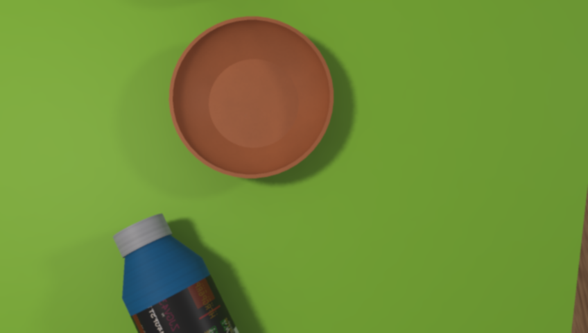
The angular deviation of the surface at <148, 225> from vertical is 57 degrees.
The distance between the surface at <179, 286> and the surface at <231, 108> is 11.2 cm.
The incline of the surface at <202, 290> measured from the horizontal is 55 degrees.
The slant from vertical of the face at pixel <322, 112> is 37 degrees.
